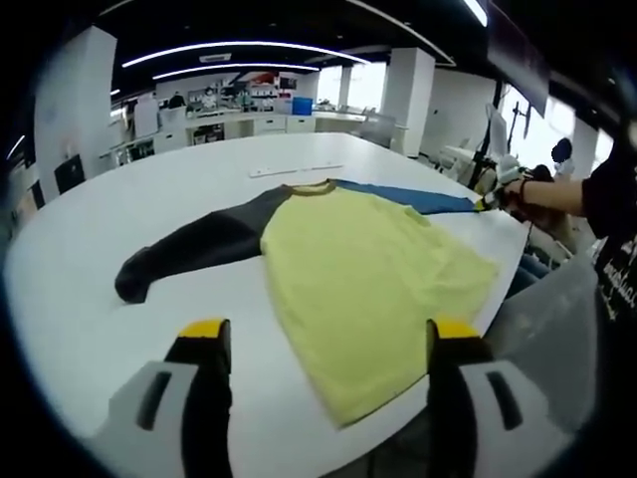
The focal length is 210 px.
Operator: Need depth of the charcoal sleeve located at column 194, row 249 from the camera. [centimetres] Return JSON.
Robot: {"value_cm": 25.5}
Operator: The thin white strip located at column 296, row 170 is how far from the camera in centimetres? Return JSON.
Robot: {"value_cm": 58.3}
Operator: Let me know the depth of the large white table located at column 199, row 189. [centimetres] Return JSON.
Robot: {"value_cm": 44.9}
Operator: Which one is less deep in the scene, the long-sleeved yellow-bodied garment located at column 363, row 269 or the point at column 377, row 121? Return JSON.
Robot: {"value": "long-sleeved yellow-bodied garment located at column 363, row 269"}
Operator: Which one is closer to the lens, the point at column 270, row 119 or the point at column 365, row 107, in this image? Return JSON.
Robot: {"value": "point at column 270, row 119"}
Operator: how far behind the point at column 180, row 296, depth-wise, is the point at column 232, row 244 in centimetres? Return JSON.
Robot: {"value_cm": 7.6}
